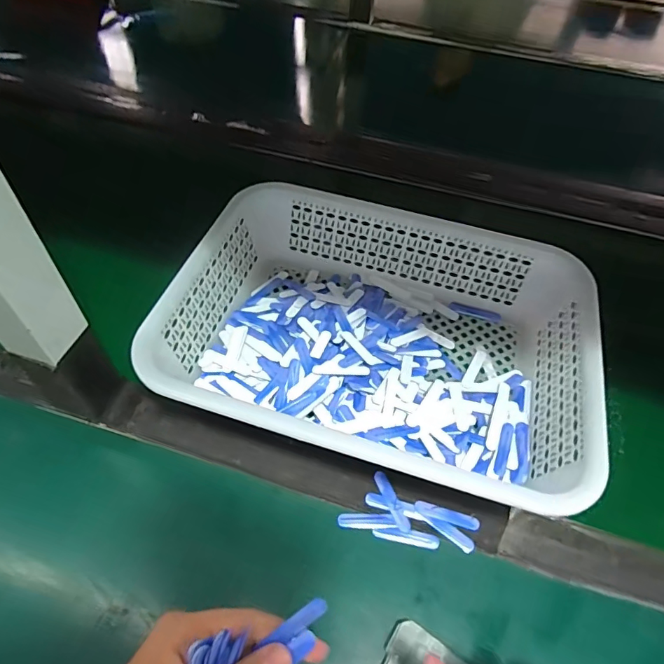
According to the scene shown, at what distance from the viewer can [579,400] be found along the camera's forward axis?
366 millimetres

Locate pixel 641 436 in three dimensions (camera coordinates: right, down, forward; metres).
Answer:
(0.434, 0.146, 0.651)

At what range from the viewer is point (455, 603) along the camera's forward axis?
335mm

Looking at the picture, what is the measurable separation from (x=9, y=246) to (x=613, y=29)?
1.648m

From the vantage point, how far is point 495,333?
49.0cm

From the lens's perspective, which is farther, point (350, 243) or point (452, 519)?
point (350, 243)

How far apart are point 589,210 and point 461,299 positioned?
309mm

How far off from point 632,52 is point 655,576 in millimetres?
1507

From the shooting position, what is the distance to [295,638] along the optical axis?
0.841 ft

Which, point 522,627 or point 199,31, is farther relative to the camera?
point 199,31

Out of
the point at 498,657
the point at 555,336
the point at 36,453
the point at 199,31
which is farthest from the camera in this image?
the point at 199,31

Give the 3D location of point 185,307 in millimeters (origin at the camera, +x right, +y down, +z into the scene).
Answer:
(-129, -22, 409)

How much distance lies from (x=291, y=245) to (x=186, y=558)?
1.075 feet

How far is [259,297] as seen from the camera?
50.1 centimetres

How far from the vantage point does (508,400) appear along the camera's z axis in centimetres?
43.4

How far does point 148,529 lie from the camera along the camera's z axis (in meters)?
0.366

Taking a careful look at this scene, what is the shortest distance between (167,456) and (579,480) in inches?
12.44

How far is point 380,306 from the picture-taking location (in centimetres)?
49.1

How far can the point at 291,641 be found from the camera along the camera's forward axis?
256mm

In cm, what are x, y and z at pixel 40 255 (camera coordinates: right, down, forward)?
(-17.9, -4.7, 28.6)

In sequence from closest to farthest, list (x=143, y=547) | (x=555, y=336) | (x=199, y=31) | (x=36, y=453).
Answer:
(x=143, y=547) → (x=36, y=453) → (x=555, y=336) → (x=199, y=31)

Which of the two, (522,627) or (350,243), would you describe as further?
(350,243)

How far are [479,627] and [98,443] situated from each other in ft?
1.086
